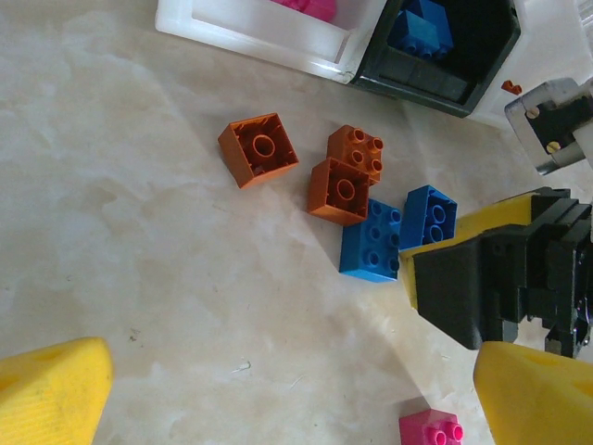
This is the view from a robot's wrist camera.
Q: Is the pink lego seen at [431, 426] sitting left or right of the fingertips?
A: right
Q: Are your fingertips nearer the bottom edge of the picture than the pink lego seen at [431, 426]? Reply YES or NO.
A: NO
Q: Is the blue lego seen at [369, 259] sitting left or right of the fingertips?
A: right
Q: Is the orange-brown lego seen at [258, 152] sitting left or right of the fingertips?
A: left
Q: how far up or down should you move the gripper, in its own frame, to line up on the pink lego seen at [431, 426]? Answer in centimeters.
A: down 12.9 cm
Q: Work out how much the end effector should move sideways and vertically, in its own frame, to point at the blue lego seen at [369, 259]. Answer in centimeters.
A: right 4.5 cm and down 4.1 cm
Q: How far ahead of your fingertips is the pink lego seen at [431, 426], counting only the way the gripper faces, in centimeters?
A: 7.2 cm
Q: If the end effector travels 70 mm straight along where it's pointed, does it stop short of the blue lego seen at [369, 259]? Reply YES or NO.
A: YES
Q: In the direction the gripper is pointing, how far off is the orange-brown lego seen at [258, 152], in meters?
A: 0.122 m
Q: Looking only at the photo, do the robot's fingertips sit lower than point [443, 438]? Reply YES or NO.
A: NO
